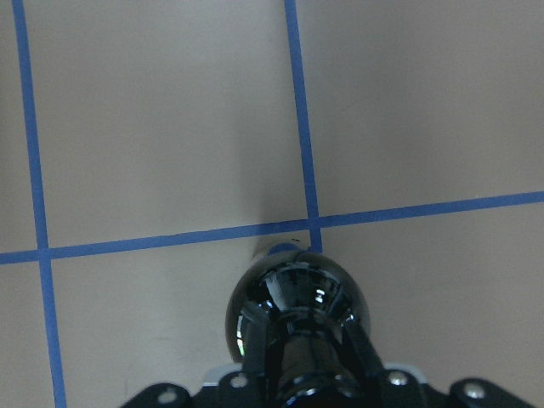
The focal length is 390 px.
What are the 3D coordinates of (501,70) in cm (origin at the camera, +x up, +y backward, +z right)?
(12.2, -35.9, 20.7)

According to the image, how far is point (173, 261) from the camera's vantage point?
35.1 cm

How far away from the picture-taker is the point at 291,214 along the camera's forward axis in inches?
13.92

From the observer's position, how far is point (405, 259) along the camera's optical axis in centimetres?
35.5

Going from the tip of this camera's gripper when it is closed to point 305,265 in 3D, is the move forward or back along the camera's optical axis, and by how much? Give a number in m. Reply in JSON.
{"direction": "forward", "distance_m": 0.026}

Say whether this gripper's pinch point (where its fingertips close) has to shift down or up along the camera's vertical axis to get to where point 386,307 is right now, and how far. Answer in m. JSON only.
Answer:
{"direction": "down", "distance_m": 0.035}

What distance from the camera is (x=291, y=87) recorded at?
355 millimetres

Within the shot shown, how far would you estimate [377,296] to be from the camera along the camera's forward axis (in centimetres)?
35.5

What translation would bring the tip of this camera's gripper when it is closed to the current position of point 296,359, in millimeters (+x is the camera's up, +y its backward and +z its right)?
(7, 32, -5)

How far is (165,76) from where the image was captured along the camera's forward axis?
353mm

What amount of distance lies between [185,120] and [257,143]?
2.65 inches

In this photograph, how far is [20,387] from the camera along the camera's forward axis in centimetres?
34.8

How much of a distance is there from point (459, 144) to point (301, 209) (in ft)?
0.511

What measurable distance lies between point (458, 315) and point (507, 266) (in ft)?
0.207

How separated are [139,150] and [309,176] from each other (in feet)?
0.506

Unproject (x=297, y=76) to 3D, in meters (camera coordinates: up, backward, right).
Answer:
(0.114, -0.355, 0.019)

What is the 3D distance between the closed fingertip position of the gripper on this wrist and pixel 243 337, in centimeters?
3.5

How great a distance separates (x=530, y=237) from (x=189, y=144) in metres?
0.322

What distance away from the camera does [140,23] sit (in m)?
0.353

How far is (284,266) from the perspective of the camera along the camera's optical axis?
0.614 feet

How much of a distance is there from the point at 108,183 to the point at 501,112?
0.362m

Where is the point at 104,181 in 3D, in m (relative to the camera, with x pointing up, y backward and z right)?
(0.019, -0.351, -0.153)
